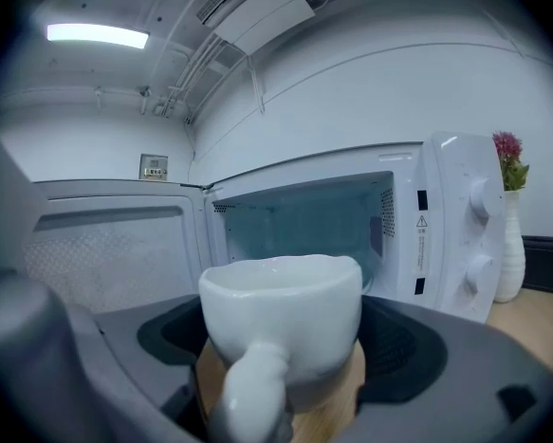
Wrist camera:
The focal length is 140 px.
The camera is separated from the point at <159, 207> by 181 millimetres.
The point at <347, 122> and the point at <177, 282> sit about 1192 millimetres from each other.
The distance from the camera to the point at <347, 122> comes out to 822 millimetres.
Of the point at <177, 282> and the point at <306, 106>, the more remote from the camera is the point at <306, 106>.
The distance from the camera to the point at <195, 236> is 228 millimetres.
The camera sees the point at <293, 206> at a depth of 454 millimetres.
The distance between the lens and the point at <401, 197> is 132 millimetres.
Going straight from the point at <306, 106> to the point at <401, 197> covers 1277 millimetres.
